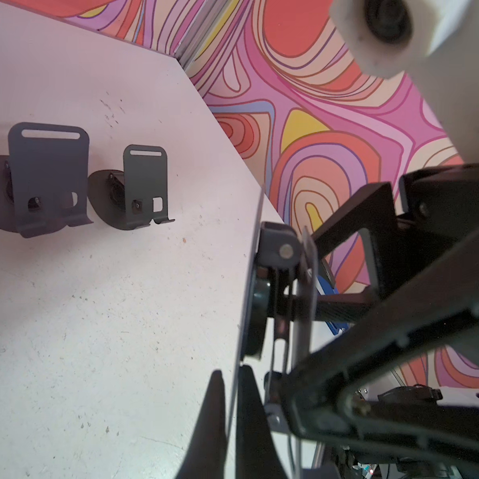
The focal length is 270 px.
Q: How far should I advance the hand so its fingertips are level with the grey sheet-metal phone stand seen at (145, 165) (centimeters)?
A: 23.4 cm
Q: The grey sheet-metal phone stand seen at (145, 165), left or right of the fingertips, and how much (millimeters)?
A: left: 82 mm
